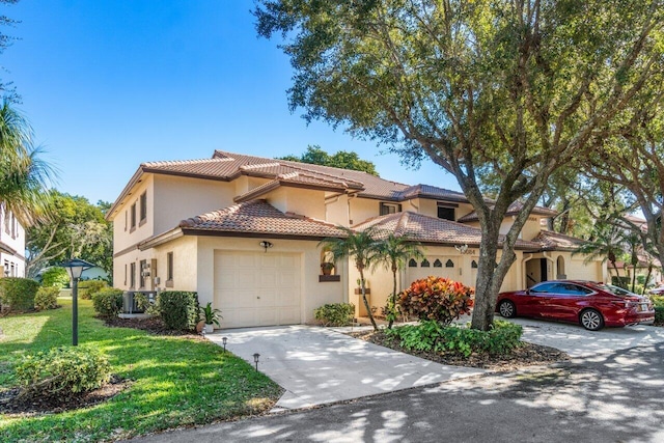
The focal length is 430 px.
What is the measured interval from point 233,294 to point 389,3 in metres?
9.10

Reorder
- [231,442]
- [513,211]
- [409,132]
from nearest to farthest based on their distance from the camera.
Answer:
[231,442], [409,132], [513,211]

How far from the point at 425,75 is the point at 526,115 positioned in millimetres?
3874

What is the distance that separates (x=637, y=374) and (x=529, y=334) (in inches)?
180

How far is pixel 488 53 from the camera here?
10.3 m

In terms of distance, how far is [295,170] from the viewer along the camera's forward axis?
18.7 meters

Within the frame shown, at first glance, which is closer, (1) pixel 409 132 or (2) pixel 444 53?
(2) pixel 444 53

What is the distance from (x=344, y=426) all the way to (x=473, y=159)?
11.2 m

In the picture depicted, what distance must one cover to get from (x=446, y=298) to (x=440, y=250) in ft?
20.0

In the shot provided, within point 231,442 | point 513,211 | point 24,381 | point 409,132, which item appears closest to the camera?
point 231,442

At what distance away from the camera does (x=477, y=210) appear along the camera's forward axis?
1119cm

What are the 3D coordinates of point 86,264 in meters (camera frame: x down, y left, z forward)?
(0.80, 4.62, 8.03)

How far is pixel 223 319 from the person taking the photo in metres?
12.6

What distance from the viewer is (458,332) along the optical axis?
9.78 meters

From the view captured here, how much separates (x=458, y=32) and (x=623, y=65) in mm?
3891

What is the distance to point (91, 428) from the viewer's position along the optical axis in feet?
16.4

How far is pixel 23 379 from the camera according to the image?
599 centimetres

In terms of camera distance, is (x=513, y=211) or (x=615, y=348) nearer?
(x=615, y=348)

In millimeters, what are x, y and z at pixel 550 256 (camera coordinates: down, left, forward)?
(1791, -11091, 21641)

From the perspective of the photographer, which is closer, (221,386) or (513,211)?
(221,386)

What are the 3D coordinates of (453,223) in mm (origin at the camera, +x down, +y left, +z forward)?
(98, -5744, 20078)

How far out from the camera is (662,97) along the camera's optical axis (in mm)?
10680

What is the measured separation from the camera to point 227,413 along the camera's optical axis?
5.61 metres
